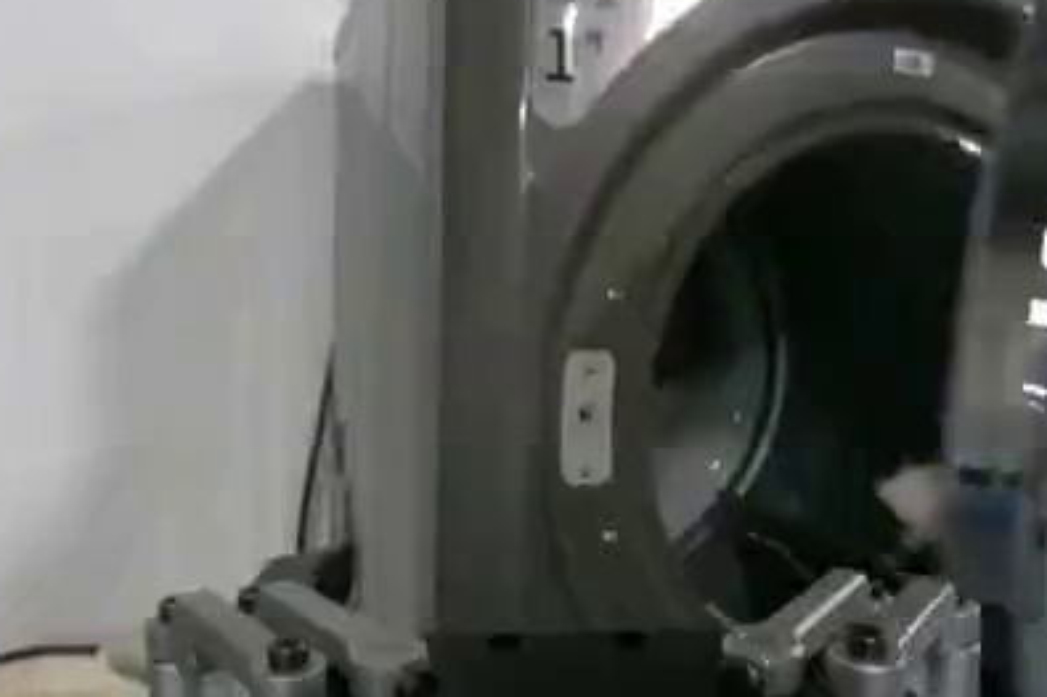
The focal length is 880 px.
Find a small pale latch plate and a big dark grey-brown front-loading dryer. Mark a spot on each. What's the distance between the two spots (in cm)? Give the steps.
Small pale latch plate: at (587, 417), depth ≈ 56.5 cm
Big dark grey-brown front-loading dryer: at (465, 253), depth ≈ 54.7 cm
Offset across the image ≈ 12.9 cm
Depth offset = 56.5 − 54.7 = 1.8 cm
Distance = √(offset across the image² + depth offset²) = √(12.9² + 1.8²) = 13.0 cm
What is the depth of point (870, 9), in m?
0.610
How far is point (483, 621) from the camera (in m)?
0.543
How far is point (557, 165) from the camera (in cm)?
55.4
